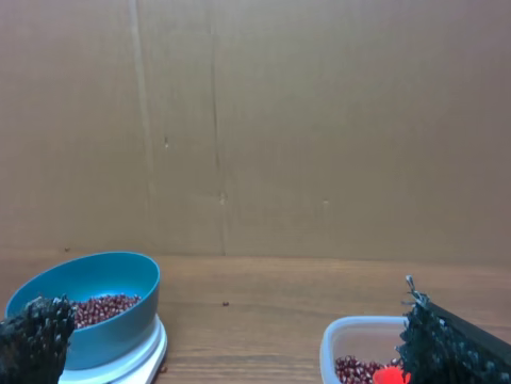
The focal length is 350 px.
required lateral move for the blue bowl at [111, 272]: Left.
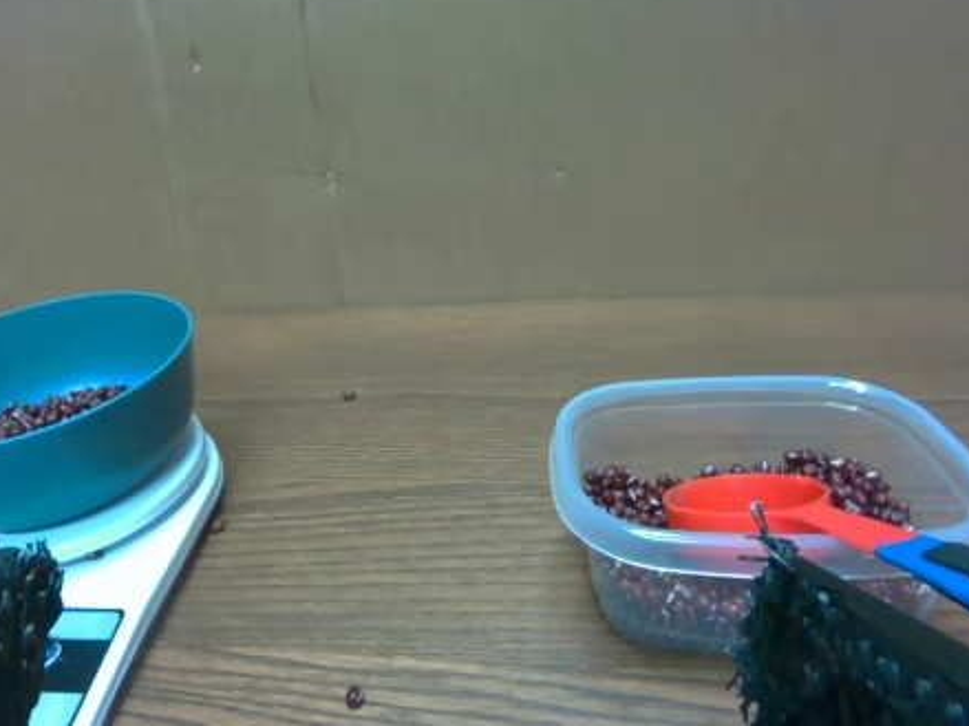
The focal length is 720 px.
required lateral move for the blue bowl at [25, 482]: Left.
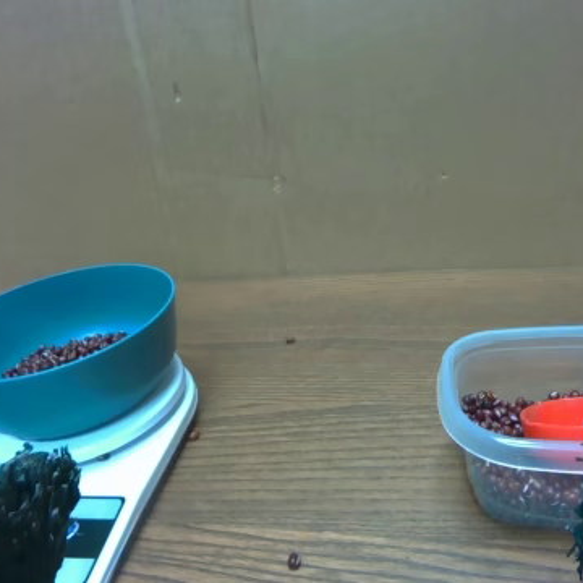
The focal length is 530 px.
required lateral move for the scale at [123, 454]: Left.
